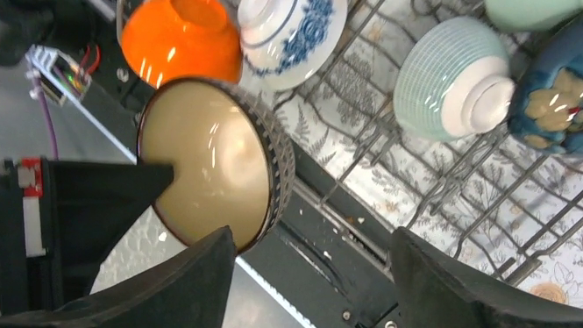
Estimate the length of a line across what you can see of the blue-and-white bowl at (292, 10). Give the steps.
Real size ~ 9.3 cm
Opposite edges: (240, 31), (342, 31)
Apparent size = 342 - 240 = 102 px
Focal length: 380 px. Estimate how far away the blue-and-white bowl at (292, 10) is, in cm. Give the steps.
Depth = focal length * real size / apparent size = 380 * 9.3 / 102 = 34.6 cm
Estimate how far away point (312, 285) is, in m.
0.46
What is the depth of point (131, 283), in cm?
8.7
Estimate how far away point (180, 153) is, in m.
0.26
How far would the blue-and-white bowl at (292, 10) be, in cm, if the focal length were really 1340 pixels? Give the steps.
Depth = focal length * real size / apparent size = 1340 * 9.3 / 102 = 122.2 cm
